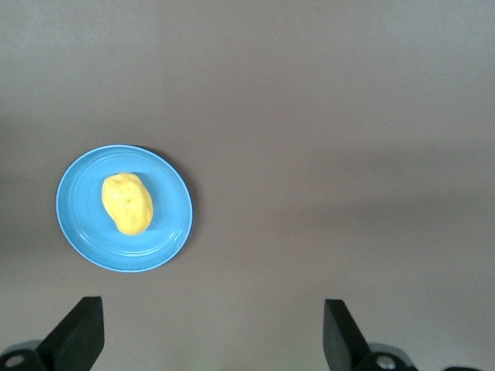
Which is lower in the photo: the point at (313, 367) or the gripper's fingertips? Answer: The point at (313, 367).
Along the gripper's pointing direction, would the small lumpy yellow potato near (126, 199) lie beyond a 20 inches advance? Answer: No.
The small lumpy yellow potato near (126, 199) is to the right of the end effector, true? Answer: No.
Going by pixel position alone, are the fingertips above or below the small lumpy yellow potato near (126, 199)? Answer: Below.
